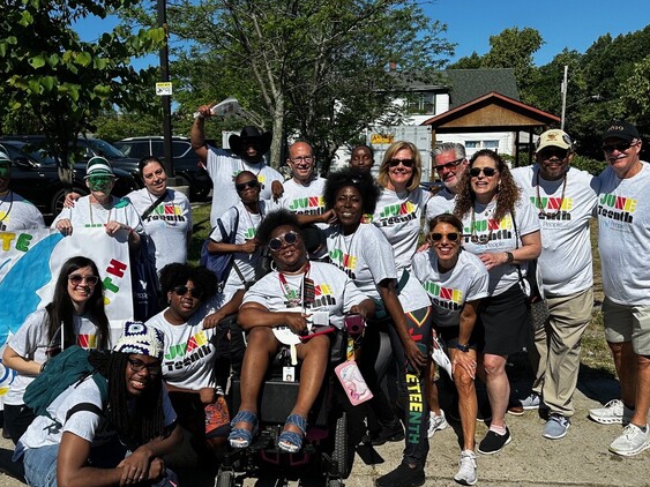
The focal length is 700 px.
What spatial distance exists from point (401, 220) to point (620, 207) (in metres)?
1.33

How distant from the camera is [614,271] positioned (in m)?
4.49

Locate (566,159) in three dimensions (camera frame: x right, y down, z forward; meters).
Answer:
(1.52, -0.53, 4.59)

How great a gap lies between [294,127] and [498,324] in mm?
13939

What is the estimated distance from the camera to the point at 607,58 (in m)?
66.4

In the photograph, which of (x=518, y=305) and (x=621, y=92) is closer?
(x=518, y=305)

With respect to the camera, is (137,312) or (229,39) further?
(229,39)

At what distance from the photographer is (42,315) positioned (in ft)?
12.3

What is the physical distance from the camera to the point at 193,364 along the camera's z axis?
157 inches

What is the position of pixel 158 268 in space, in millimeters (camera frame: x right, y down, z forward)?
(-1213, 181, 5052)

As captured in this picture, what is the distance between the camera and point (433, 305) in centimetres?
430

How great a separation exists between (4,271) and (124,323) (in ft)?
2.86

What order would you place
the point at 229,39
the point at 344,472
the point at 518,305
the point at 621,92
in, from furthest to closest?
the point at 621,92 > the point at 229,39 > the point at 518,305 > the point at 344,472

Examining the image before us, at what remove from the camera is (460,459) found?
4155 mm

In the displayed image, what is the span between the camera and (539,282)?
186 inches

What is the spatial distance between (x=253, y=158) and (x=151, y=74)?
1295mm

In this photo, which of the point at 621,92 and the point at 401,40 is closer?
the point at 401,40

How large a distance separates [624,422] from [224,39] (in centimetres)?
1191

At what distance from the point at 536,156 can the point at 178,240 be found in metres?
2.53

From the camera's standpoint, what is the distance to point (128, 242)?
4.71m

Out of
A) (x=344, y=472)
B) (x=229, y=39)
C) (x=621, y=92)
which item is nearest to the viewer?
(x=344, y=472)

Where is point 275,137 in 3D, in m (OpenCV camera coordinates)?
(-1.10, -2.33, 15.50)

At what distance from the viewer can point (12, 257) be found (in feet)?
14.9
